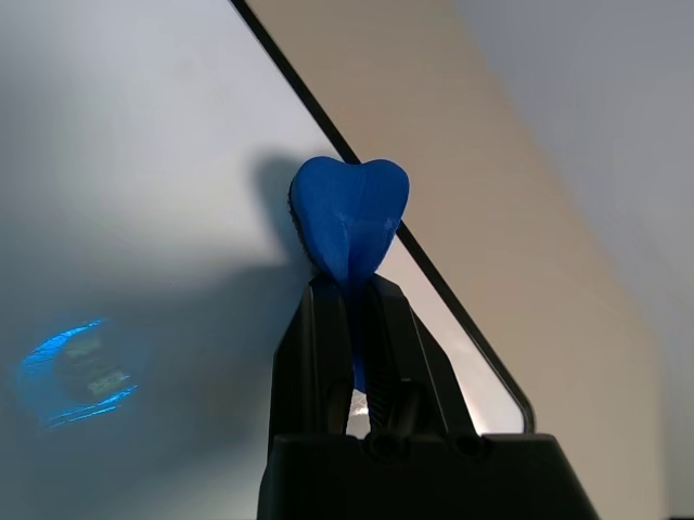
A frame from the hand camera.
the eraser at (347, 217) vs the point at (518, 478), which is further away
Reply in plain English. The eraser at (347, 217) is deeper.
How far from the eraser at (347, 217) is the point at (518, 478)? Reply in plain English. Looks like 3.4in.
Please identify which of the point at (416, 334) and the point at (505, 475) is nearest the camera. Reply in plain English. I'd say the point at (505, 475).
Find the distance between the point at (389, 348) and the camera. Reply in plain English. Depth: 3.7in.
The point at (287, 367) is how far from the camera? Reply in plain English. The camera is 3.5in from the point at (287, 367).
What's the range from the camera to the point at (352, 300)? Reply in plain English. It's about 4.9in away.
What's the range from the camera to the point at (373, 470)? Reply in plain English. I'd estimate 2.4in.
